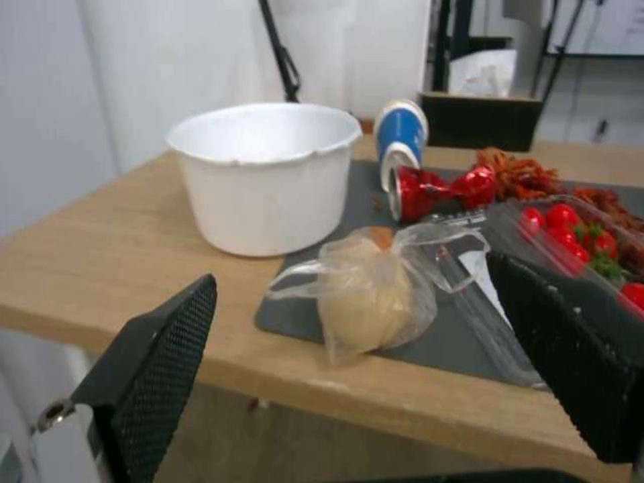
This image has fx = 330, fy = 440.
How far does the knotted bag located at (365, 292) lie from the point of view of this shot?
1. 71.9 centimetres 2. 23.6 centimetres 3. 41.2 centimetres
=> 2.
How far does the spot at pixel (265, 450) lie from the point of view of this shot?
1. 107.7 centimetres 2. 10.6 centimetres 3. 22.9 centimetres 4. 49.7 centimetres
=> 1.
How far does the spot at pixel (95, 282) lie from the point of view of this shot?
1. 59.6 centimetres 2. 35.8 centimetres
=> 2.
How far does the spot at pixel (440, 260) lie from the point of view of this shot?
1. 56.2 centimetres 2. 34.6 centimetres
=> 2.
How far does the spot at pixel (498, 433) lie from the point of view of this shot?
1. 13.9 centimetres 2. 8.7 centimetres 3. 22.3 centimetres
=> 3.
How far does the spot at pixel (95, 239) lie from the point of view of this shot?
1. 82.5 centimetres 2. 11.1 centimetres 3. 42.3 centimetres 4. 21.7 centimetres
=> 3.
